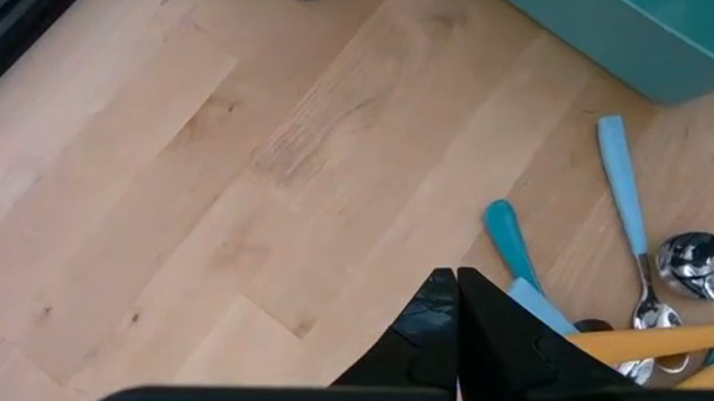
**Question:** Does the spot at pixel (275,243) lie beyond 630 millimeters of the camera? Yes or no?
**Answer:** no

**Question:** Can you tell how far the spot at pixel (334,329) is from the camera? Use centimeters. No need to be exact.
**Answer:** Its depth is about 28 centimeters.

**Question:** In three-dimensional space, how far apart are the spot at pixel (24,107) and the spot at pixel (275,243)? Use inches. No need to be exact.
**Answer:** Best guess: 7 inches.

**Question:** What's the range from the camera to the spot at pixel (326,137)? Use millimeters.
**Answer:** Around 304 millimeters.

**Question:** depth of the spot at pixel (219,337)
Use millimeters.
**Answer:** 286 millimeters, roughly.

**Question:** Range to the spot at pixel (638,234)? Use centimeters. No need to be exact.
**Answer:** It's 27 centimeters away.

